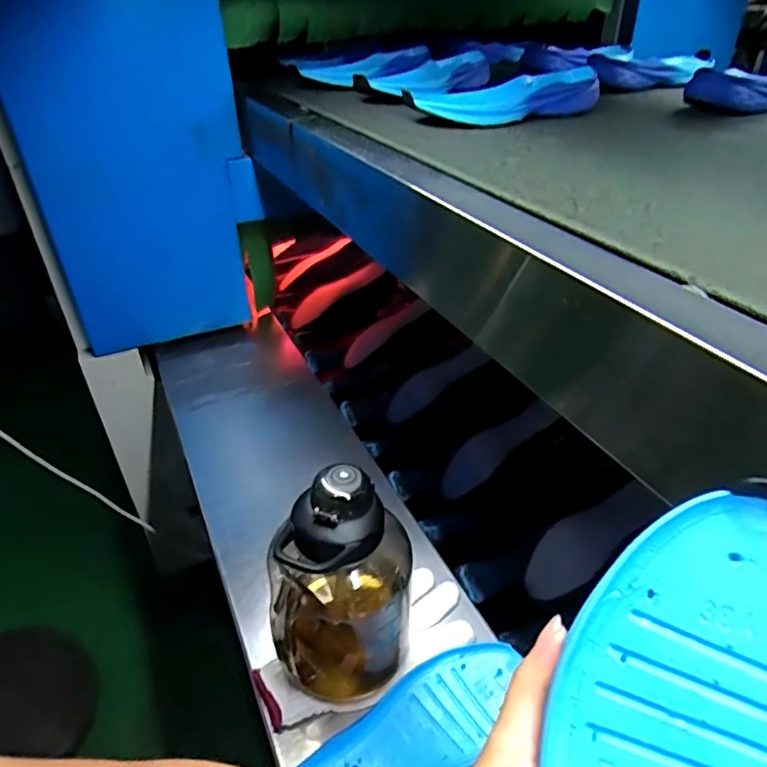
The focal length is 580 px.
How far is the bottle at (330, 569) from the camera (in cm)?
50.4
